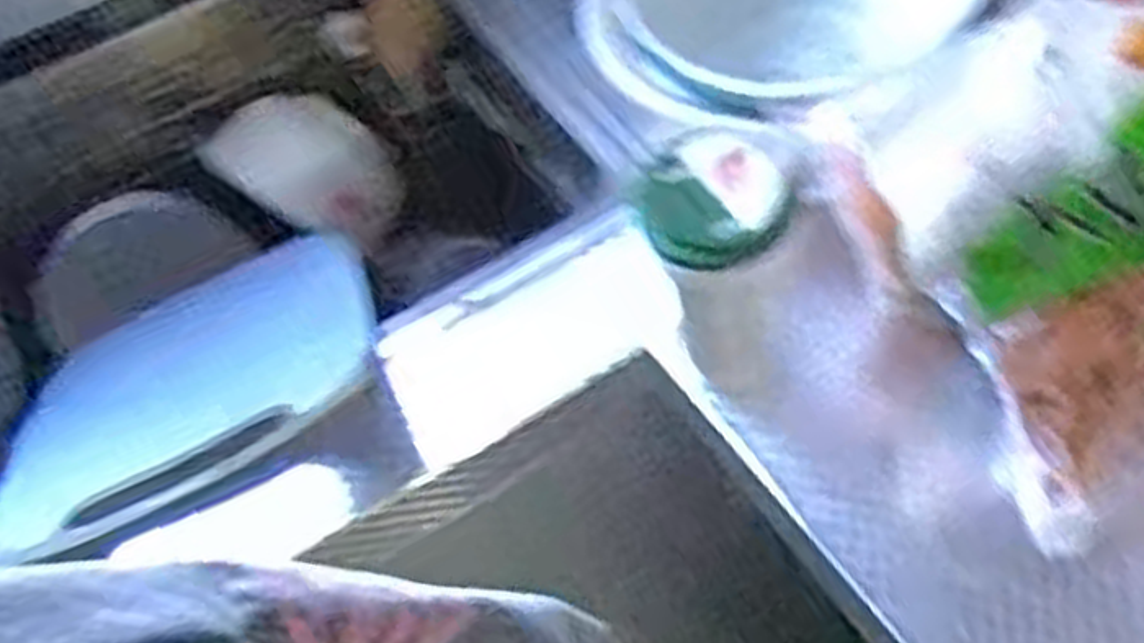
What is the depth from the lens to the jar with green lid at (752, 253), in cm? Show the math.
Edge pixels: (710, 126), (828, 407)
Real span parallel to the image plane ≈ 16.7 cm
Span in pixels = √((828 − 710)² + (407 − 126)²) = 305 px
Focal length ≈ 1260 px
Depth = focal length × real span / span in pixels = 1260 × 16.7 / 305 = 69.0 cm
